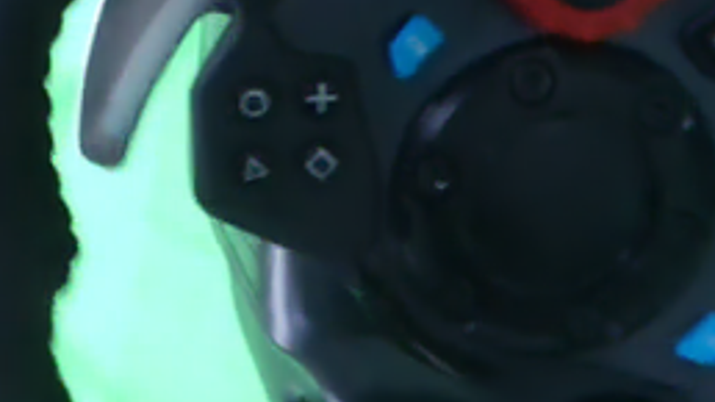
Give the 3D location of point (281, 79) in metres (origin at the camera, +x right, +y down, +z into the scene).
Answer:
(-0.015, -0.024, 0.250)

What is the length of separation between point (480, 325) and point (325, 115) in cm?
5.9

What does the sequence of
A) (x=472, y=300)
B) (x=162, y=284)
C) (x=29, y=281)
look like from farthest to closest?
1. (x=162, y=284)
2. (x=472, y=300)
3. (x=29, y=281)

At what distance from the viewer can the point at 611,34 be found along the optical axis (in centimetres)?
26.4

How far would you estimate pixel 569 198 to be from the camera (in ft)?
0.888

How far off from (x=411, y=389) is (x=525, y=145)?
0.107 meters

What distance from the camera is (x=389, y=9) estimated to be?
9.93 inches

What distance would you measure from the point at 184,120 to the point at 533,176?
32.5cm

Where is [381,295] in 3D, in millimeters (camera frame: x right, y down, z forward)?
(5, 20, 270)

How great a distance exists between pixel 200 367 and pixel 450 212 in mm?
338

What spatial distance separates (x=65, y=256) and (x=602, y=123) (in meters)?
0.114

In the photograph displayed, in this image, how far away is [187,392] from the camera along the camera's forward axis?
0.590m

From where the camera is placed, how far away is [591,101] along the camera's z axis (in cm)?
26.5

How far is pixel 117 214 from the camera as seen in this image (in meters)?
0.603

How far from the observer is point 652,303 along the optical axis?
0.281 metres

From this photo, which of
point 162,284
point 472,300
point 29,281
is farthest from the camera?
point 162,284

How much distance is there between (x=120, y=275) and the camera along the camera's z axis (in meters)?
0.607

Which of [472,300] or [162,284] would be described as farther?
[162,284]

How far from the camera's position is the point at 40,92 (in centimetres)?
23.0

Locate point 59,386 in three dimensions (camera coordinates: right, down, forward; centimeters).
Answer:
(-6.1, 3.8, 25.2)

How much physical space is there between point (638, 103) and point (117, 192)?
0.377 metres

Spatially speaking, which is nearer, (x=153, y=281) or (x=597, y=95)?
(x=597, y=95)
